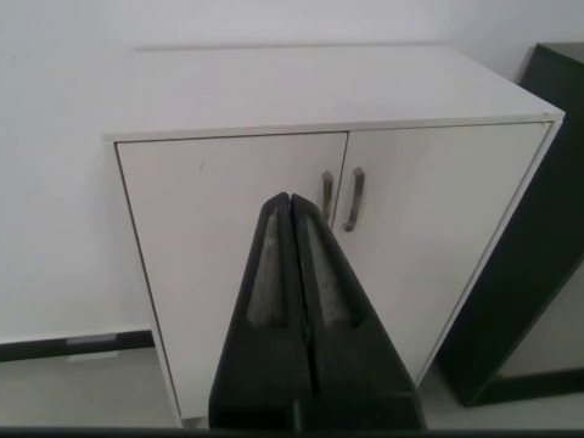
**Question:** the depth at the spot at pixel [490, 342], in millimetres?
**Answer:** 867 millimetres

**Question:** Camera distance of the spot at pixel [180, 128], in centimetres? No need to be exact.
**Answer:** 40 centimetres

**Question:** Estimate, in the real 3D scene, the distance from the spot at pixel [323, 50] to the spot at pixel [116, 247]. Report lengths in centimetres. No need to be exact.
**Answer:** 54 centimetres

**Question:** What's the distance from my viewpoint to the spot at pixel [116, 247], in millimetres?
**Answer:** 779 millimetres

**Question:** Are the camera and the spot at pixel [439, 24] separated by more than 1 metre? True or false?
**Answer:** false

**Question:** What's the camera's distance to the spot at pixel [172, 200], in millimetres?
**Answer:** 449 millimetres

